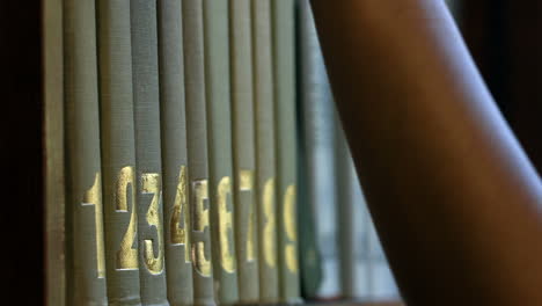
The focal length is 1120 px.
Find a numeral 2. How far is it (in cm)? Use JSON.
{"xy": [132, 228], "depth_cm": 54.5}
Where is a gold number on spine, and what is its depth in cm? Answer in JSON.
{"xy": [99, 221], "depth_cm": 54.1}
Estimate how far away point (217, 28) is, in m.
0.598
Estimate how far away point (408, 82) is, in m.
0.341
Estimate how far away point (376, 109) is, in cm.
34.2
